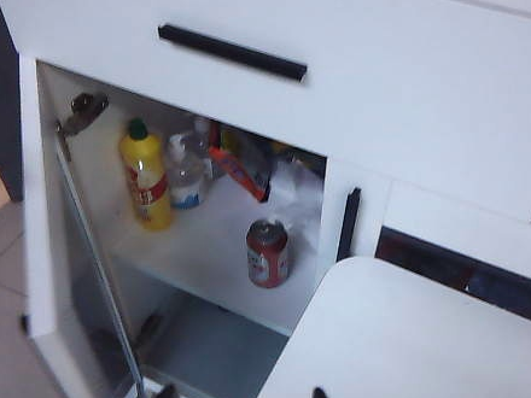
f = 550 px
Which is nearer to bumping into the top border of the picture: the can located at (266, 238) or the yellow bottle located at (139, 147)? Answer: The yellow bottle.
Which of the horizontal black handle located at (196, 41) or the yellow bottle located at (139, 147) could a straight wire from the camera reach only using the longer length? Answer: The yellow bottle.
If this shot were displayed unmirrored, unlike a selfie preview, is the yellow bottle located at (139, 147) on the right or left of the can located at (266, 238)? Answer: Left.
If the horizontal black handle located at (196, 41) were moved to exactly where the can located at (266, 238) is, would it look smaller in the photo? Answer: Yes.
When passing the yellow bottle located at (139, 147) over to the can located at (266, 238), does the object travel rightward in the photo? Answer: Yes.
